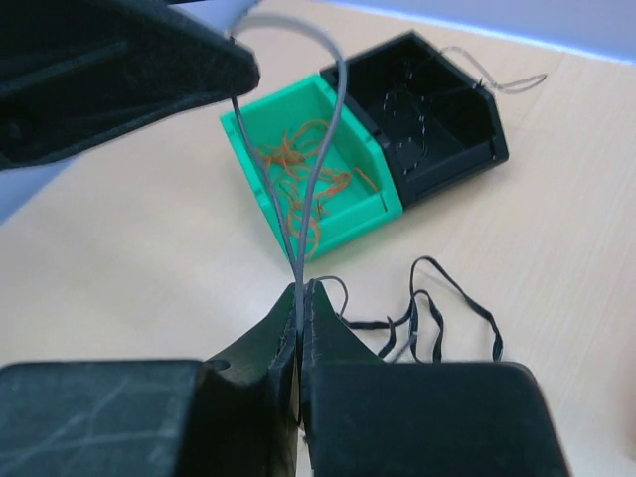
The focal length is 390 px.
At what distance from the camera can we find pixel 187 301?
1.311ft

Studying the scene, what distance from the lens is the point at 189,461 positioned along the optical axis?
0.031 meters

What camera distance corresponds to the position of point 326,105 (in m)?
0.420

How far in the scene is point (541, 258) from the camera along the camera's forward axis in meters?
0.354

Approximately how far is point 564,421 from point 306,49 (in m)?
0.562

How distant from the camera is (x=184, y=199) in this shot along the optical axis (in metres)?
0.476

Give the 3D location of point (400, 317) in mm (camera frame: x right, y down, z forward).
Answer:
(72, 68, 350)

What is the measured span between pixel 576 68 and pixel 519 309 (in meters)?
0.331

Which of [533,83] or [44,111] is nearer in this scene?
[44,111]

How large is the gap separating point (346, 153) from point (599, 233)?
25.6 centimetres

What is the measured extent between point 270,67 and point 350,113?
0.862ft

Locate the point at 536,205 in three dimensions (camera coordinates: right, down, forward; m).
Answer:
(0.213, -0.035, 0.383)

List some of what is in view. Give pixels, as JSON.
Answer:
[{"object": "grey cable", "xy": [300, 260]}]

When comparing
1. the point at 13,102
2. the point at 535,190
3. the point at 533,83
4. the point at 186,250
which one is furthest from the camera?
the point at 533,83

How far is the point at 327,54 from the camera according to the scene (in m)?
0.575

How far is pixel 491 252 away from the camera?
36.6 cm

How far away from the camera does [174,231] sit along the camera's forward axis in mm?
452
